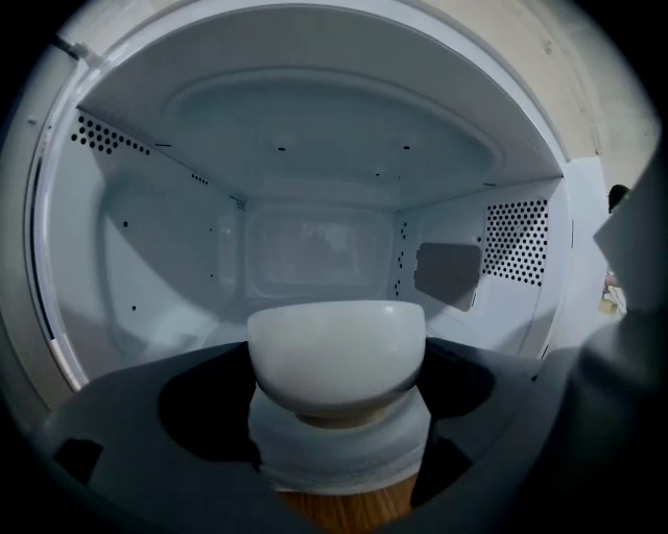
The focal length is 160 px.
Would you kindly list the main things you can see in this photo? I can see the inside of a microwave, a white bowl, the gripper's jaws with dark pads, and a bit of brown surface at the bottom.
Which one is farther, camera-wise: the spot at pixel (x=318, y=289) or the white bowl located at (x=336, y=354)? The spot at pixel (x=318, y=289)
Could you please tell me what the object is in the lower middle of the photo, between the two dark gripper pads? A white bowl
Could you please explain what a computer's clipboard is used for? It temporarily holds text, images or files that have been copied or cut so they can be pasted elsewhere.
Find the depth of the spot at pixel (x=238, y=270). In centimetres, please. 24.9 cm
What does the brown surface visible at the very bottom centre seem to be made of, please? It seems to be made of wood, or something with a wood-like grain.
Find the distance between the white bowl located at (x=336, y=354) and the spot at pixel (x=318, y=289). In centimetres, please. 24.6 cm
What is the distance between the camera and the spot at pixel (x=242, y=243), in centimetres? 25.2 cm
